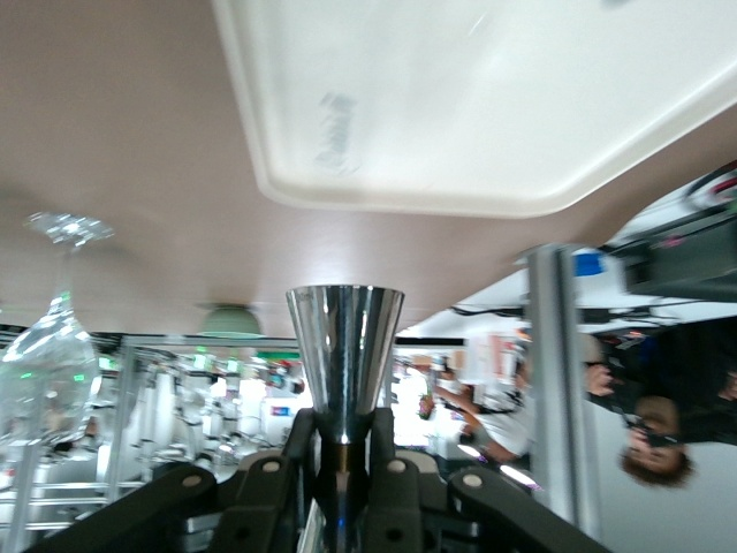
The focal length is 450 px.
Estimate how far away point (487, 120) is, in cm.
24.2
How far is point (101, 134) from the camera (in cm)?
26.3
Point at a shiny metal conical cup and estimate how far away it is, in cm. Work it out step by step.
Location: (343, 323)
Endpoints: (345, 286), (345, 442)
Size in the image = 442 − 286 = 156 px
Physical size ≈ 4.8 cm
Depth = focal length × physical size / size in the image = 450 × 4.8 / 156 = 13.8 cm
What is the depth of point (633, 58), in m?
0.192
